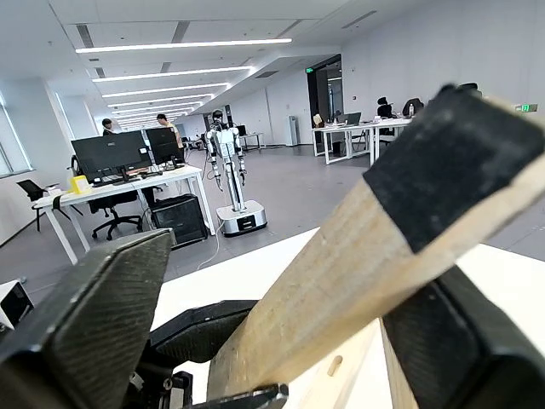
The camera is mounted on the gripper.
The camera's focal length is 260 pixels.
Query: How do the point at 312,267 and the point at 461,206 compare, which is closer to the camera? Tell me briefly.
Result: The point at 461,206 is closer to the camera.
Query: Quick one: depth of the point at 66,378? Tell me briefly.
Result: 5cm or so.
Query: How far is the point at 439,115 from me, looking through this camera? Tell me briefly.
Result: 6cm.
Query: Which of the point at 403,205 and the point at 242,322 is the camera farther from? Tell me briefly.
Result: That would be the point at 242,322.
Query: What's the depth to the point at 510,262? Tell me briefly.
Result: Maybe 46cm.
